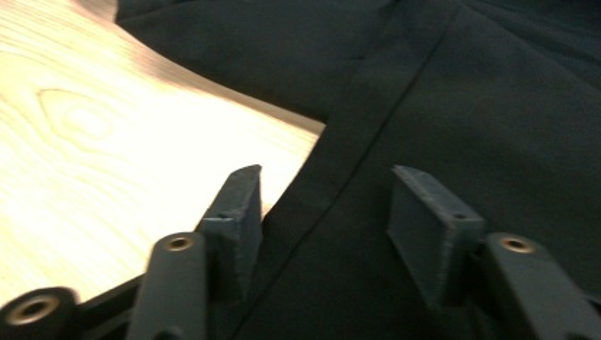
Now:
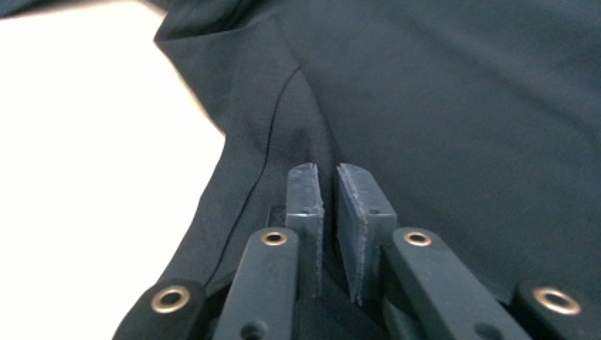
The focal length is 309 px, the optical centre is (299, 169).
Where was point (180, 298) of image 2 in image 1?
on the gripper
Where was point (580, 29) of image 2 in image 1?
out of view
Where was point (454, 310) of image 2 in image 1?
on the gripper
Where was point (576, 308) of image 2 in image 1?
out of view
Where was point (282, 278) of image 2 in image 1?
on the gripper
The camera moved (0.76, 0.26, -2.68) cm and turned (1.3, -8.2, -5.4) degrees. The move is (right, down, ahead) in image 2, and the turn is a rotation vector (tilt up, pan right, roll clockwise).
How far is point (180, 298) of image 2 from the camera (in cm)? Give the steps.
In image 1: it moves with the camera, so can't triangulate
Depth ≈ 5.8 cm
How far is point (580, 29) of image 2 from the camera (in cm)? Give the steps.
In image 1: out of view, so can't triangulate
Depth ≈ 17.6 cm
